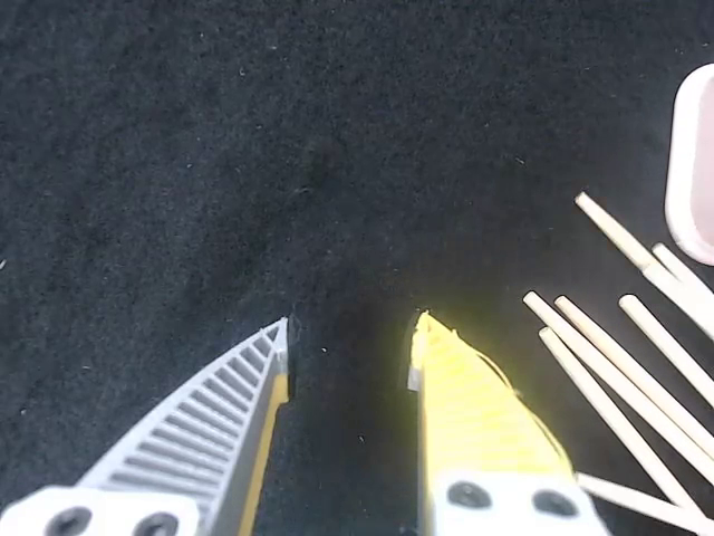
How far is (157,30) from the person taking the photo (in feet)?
0.53

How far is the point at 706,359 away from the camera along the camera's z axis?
168mm

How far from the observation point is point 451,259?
16.3 centimetres

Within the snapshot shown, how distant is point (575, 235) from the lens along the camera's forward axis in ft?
0.55

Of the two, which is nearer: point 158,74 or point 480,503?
point 480,503

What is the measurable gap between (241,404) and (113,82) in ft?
0.38

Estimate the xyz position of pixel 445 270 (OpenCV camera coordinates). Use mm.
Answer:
(32, 3, 163)

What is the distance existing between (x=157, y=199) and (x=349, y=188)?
2.34 inches

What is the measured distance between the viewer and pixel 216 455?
87 mm

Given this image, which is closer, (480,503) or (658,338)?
(480,503)

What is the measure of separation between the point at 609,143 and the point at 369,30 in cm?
8.9

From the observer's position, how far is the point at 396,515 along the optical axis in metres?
0.15

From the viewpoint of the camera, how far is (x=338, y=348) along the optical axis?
15.7 centimetres

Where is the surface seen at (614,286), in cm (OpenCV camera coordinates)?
(8.8, 0.8, 16.7)

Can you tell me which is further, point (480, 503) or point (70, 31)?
point (70, 31)

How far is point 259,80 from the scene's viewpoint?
0.535 feet

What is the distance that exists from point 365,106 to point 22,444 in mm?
144

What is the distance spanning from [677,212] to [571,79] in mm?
57

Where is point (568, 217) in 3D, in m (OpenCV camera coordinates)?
(0.074, -0.015, 0.168)

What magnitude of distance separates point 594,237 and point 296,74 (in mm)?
111

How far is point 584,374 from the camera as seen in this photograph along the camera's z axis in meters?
0.16
